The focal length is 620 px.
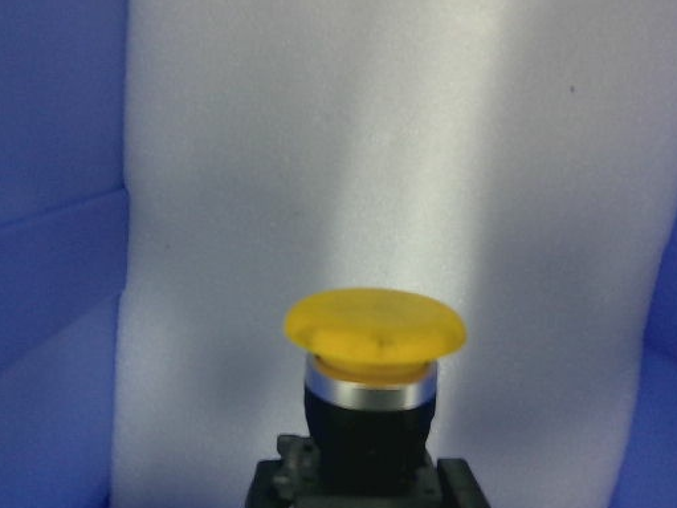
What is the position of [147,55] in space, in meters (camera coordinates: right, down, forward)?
(-0.060, -0.062, 0.194)

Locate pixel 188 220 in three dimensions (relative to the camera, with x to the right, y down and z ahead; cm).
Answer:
(-5.0, -1.1, 20.5)

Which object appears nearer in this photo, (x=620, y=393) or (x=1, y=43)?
(x=1, y=43)

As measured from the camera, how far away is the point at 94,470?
20.5cm

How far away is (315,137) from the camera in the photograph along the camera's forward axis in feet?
0.659

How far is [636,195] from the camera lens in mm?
206

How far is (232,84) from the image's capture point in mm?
197

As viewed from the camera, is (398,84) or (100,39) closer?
(100,39)

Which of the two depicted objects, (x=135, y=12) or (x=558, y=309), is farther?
(x=558, y=309)

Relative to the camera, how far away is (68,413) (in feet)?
0.587

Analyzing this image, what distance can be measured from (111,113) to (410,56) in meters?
0.094

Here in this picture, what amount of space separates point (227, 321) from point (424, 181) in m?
0.082

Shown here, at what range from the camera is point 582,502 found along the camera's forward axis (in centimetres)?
22.7

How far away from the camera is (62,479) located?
18.0 cm

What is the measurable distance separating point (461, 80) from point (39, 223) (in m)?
0.131

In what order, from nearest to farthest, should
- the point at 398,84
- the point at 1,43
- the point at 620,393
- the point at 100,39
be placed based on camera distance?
1. the point at 1,43
2. the point at 100,39
3. the point at 398,84
4. the point at 620,393

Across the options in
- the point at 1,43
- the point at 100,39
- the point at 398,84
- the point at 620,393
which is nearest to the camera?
the point at 1,43

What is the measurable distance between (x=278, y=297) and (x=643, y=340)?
0.127 meters

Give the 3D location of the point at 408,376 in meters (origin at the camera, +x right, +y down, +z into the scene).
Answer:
(0.016, 0.028, 0.139)

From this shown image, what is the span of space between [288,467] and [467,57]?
0.134m

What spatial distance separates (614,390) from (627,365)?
0.40 inches

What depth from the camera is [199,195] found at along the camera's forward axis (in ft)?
0.667

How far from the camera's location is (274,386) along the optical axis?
0.715ft
